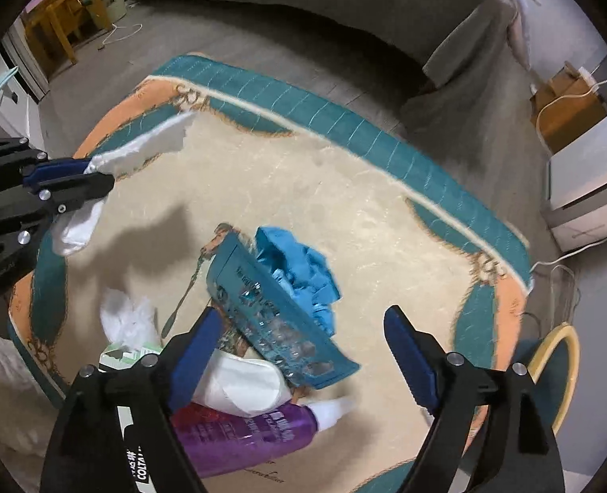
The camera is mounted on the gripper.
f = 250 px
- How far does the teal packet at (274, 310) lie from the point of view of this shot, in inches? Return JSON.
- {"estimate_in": 4.6}
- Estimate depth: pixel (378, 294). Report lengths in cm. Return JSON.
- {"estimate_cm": 17.4}
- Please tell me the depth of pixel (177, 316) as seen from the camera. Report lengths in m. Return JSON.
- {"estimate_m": 0.154}
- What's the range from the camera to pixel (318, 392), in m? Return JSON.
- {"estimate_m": 0.153}
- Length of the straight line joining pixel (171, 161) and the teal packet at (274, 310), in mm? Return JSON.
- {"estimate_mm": 154}
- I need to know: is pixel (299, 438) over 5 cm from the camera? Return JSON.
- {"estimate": true}
